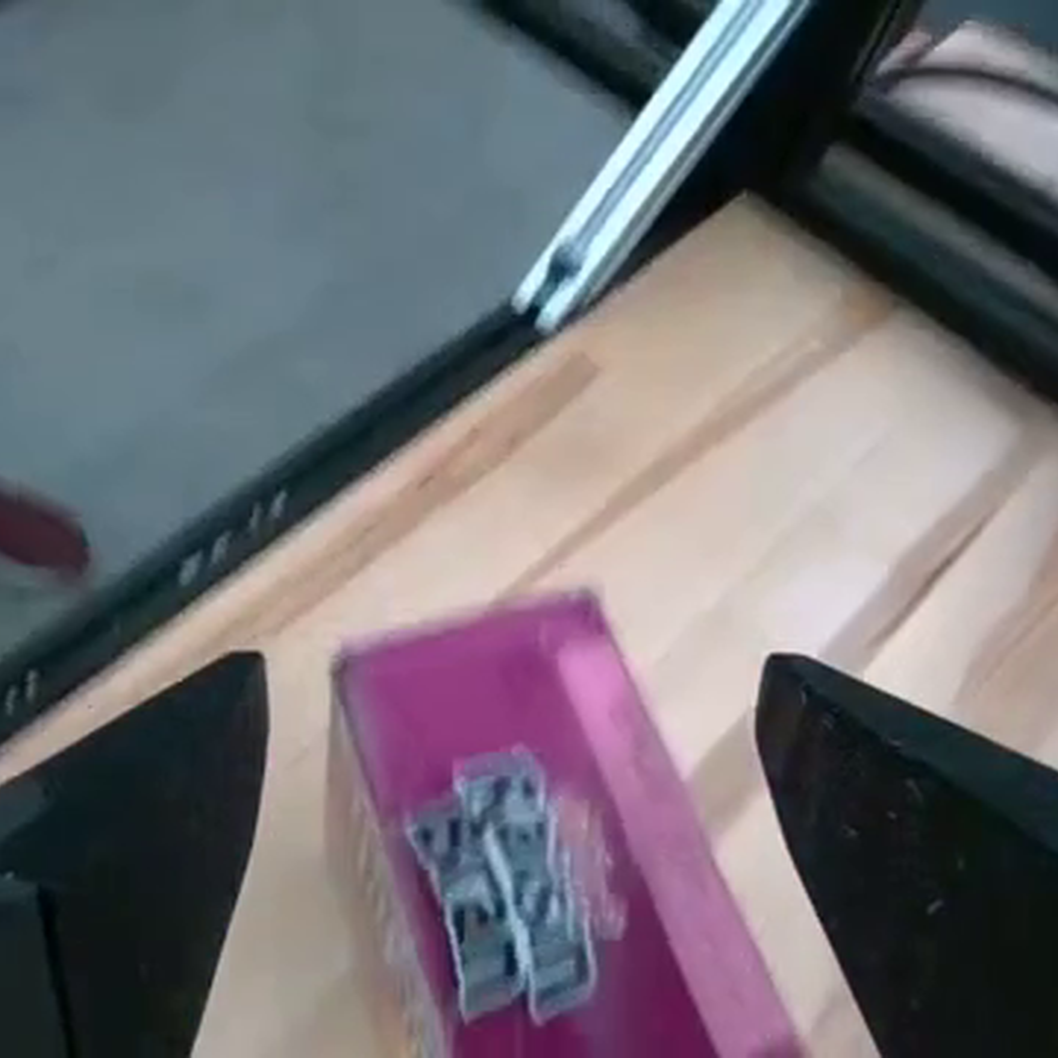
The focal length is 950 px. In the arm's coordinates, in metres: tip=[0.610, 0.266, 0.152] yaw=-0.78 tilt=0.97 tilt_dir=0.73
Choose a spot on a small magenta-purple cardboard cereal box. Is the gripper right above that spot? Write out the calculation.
Small magenta-purple cardboard cereal box: at (542, 824)
Spot straight below the gripper: (500, 741)
Gap right in the picture ≈ 0.004 m
Gap up in the picture ≈ -0.011 m
Picture right, in the arm's axes = (cos(yaw), sin(yaw)) = (cos(-0.78), sin(-0.78)) = (0.711, -0.703)
Picture up, in the arm's axes = (-sin(yaw), cos(yaw)) = (0.703, 0.711)
Move = gap right × picture right + gap up × picture up = 0.004 × (0.711, -0.703) + (-0.011) × (0.703, 0.711) = (-0.005, -0.011) m
Target = tip + move = (0.610, 0.266) + (-0.005, -0.011) = (0.605, 0.255) m
Distance to move = √((-0.005)² + (-0.011)²) = 0.012 m
Lined up (within 0.02 m)? 0.012 < 0.02, so yes
